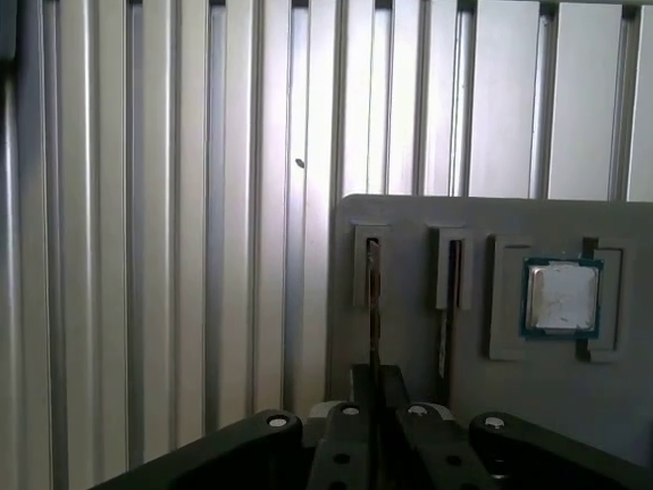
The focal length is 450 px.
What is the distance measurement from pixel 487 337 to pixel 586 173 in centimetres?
9.4

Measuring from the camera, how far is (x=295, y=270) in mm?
224

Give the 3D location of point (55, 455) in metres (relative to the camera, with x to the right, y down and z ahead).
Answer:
(-0.142, 0.110, 0.234)

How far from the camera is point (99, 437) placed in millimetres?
232

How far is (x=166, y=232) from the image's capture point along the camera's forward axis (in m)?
0.225

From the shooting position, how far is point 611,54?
21.2cm

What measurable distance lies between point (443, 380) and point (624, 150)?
14.3 centimetres

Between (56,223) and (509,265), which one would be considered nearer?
(509,265)

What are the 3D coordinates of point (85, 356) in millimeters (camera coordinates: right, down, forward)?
(-123, 57, 230)

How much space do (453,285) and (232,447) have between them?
130mm

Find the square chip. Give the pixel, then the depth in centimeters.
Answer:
(561, 297), 20.0 centimeters

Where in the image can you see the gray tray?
(420, 223)

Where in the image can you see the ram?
(371,288)

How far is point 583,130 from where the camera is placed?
0.703ft

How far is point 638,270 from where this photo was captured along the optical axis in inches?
8.23

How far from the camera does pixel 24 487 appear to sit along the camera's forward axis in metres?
0.235

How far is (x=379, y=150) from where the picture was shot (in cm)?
21.9

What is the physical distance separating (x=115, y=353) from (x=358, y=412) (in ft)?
0.526
